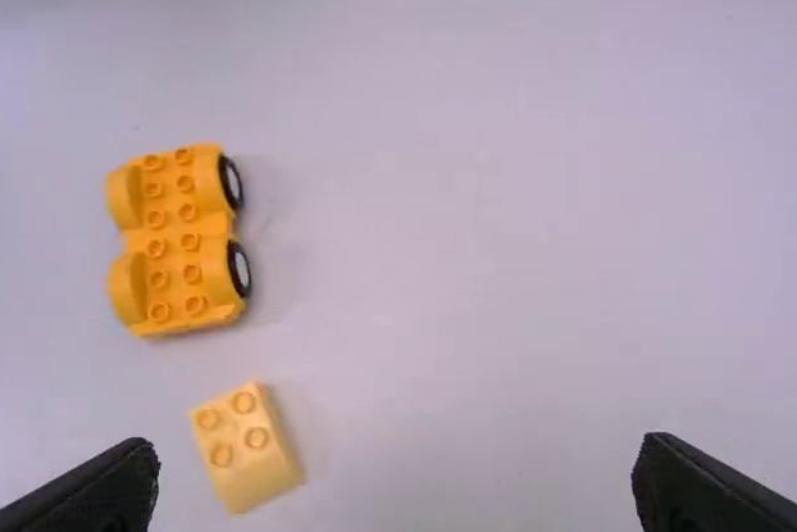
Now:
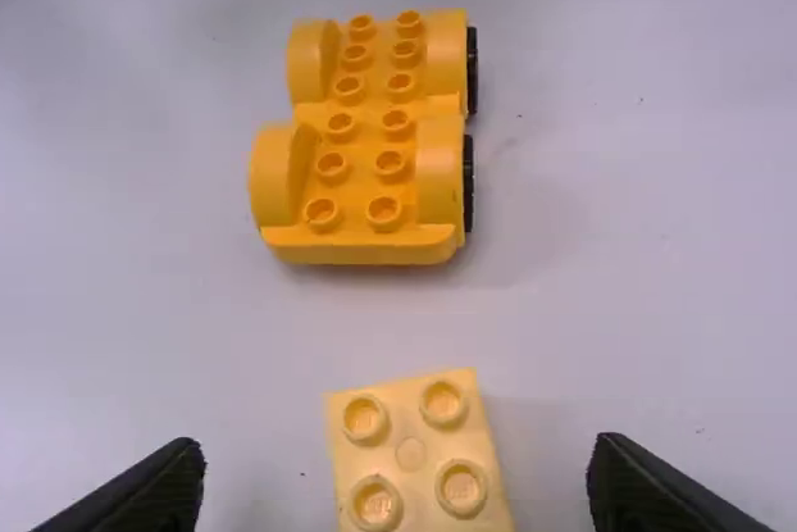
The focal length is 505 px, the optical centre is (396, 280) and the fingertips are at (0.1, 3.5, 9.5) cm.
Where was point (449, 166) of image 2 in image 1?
[221, 276]
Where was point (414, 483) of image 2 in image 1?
[235, 441]
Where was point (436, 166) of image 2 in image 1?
[214, 277]
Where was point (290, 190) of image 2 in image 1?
[137, 301]
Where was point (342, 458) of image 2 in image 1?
[200, 438]
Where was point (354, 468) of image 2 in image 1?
[207, 441]
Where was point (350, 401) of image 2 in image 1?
[198, 412]
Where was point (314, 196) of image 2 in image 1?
[152, 302]
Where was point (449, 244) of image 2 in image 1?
[234, 312]
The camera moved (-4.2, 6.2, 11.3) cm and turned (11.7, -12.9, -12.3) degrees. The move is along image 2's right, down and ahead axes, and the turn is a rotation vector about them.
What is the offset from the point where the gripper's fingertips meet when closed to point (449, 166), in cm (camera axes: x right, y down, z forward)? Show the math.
In image 1: (221, 276)
Lens distortion: small
With the camera's turn undone = (221, 276) rotated by (-11.7, 12.9, 12.3) degrees = (333, 353)
Parallax in y = 353 - 166 = 187 px
Pixels from centre = 353 - 280 = 73 px
Depth = (focal length × move down - pixels from centre × move ahead) / parallax = (505 × 6.2 - 73 × 11.3) / 187 = (3131 - 824.9) / 187 = 2306.1 / 187 = 12.3 cm
Right of the camera = (x - centre x) × depth / focal length = (449 - 396) × 12.3 / 505 = 1.3 cm
Down from the camera = (y - centre y) × depth / focal length = (166 - 280) × 12.3 / 505 = -2.8 cm
From the fingertips = (right, down, depth) - fingertips = (1.3, -2.8, 12.3) - (0.1, 3.5, 9.5) = (1.2, -6.3, 2.8) cm
Is that point where the fingertips would close? no
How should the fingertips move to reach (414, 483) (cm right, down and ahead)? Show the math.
In image 1: (235, 441)
Lens distortion: small
With the camera's turn undone = (235, 441) rotated by (-11.7, 12.9, 12.3) degrees = (303, 523)
Parallax in x = 303 - 414 = -111 px
Pixels from centre = 303 - 396 = -93 px
Depth = (focal length × move right - pixels from centre × move ahead) / parallax = (505 × (-4.2) - (-93) × 11.3) / (-111) = (-2121 - (-1050.9)) / (-111) = -1070.1 / (-111) = 9.6 cm
Right of the camera = (x - centre x) × depth / focal length = (414 - 396) × 9.6 / 505 = 0.3 cm
Down from the camera = (y - centre y) × depth / focal length = (483 - 280) × 9.6 / 505 = 3.9 cm
From the fingertips = (right, down, depth) - fingertips = (0.3, 3.9, 9.6) - (0.1, 3.5, 9.5) = (0.2, 0.4, 0.1) cm
Is that point where the fingertips would close? yes
